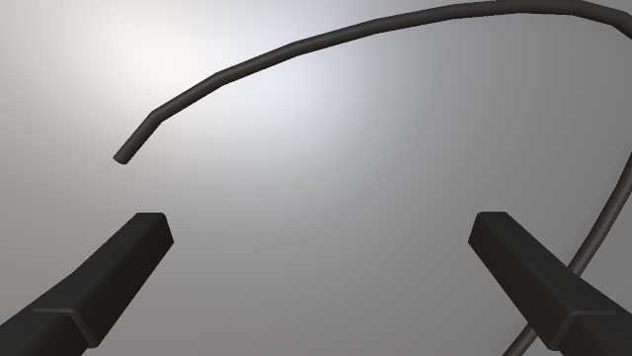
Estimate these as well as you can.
> In the actual world, the spot at (237, 146) is how far from the spot at (235, 263)? Give it in m. Just the number.
0.051
> I'd like the distance from the camera to the spot at (357, 234). Give it in m. Just the number.
0.116
> How much distance separates the camera from the spot at (237, 146)? Give it in m. Just the number.
0.110
> I'd like the distance from the camera to the spot at (444, 281). Give it in m. Just the number.
0.121
